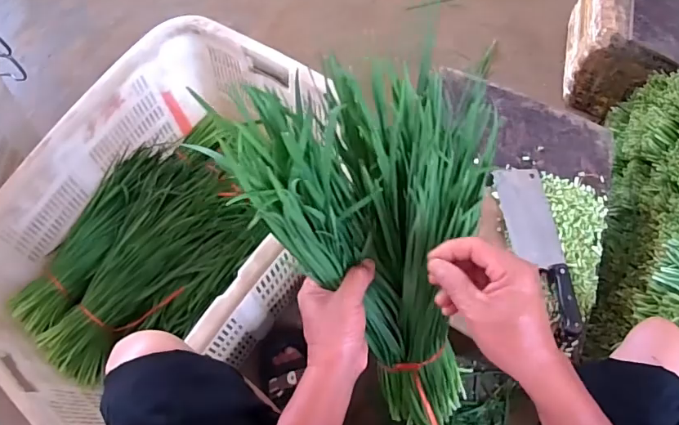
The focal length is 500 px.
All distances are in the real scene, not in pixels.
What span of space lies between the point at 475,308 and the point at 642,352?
0.314 meters

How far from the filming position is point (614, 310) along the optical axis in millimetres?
835

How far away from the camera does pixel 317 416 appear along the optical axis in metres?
0.447

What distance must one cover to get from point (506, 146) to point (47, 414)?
2.788 ft

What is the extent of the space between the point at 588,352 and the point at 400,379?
19.67 inches

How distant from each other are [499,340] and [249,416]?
262 millimetres

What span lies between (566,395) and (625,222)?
0.728m

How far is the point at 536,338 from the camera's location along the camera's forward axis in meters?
0.380

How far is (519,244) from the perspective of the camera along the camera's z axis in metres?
0.712

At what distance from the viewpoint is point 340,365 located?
0.475 metres

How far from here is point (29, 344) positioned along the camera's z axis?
736 mm

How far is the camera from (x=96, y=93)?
0.786m

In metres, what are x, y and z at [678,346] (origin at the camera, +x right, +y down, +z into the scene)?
(0.422, 0.163, 0.505)

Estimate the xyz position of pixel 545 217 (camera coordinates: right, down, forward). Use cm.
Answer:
(32.5, 0.6, 74.5)

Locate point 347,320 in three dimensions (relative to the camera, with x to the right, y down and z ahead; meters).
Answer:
(0.007, 0.106, 0.487)

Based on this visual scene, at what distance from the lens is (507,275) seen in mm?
384

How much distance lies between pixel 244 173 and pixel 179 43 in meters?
0.567

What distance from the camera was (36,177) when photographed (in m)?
0.776
